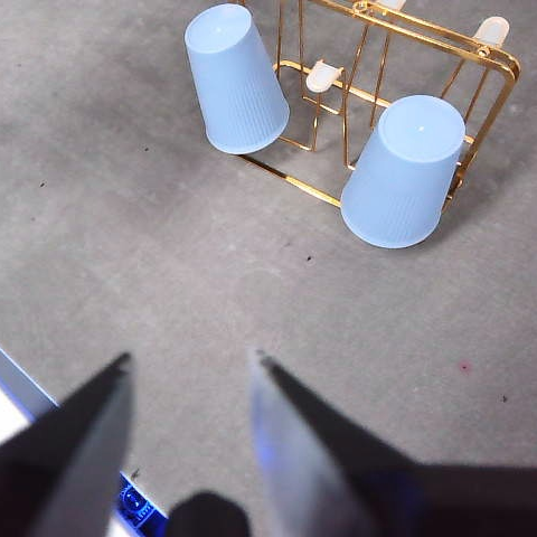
Question: If the jaws kept going straight ahead, would they pass within 3 cm of the blue ribbed cup near (244, 106)? (Y/N)
Answer: N.

Question: How much approach distance remains between the fingertips and the blue ribbed cup near (244, 106)? Report lengths in cm. A rough figure will do. Just the number.
Answer: 35

